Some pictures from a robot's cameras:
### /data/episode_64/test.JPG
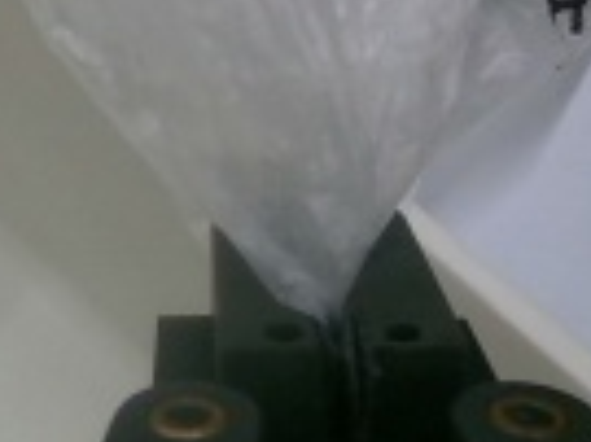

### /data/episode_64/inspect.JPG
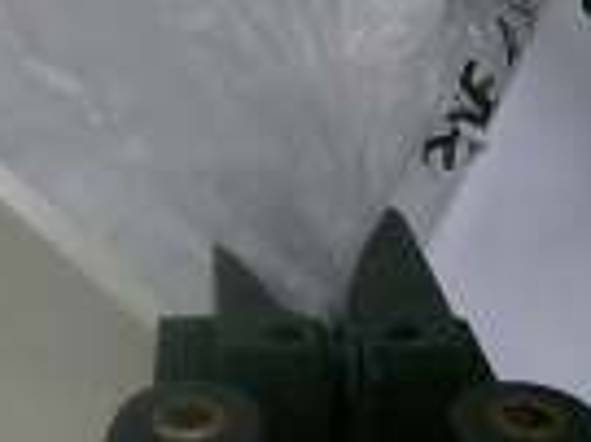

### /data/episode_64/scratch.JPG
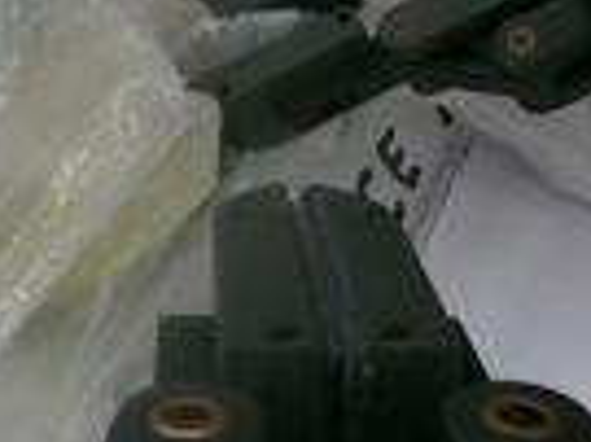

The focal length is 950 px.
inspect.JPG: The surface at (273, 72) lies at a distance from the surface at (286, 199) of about 0.016 metres.
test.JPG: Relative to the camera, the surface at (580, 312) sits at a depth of 0.224 metres.
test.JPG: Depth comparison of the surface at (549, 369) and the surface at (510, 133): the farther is the surface at (510, 133).
